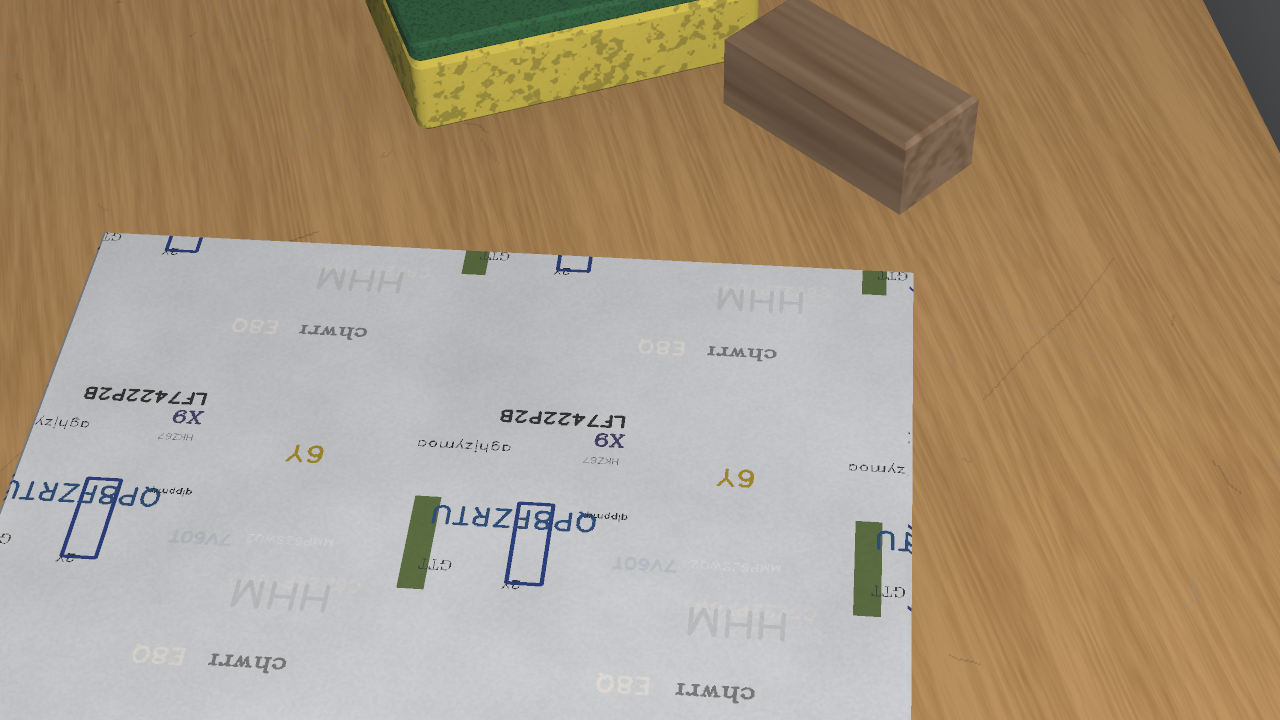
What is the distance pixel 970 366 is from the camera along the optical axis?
53.5 centimetres

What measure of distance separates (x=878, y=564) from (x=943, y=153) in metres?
0.188

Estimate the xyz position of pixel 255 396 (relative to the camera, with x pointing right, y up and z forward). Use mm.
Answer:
(-75, -7, 440)

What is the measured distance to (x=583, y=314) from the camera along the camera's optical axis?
0.455 meters

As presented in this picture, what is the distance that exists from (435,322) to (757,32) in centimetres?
17.1

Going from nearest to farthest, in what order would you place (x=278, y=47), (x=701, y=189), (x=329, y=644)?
(x=329, y=644)
(x=701, y=189)
(x=278, y=47)

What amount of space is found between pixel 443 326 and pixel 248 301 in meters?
0.041

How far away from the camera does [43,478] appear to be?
0.426 metres

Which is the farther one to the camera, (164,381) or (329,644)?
(164,381)

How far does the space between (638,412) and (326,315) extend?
6.9cm

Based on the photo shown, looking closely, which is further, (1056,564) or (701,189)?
(701,189)

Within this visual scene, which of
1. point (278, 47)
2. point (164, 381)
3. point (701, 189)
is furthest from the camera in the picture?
point (278, 47)

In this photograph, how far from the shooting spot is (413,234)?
0.570 m

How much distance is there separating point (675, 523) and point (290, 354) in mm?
89

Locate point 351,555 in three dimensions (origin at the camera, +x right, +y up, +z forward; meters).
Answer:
(-0.053, -0.036, 0.412)

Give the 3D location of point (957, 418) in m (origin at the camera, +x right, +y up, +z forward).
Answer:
(0.074, -0.014, 0.523)

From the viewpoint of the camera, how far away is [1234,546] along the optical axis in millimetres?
495

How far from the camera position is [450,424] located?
1.424ft

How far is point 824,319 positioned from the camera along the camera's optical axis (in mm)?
452

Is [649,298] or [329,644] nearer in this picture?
[329,644]

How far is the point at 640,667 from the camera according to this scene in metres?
0.393

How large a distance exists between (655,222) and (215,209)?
11.4 centimetres

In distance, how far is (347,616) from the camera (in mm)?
402
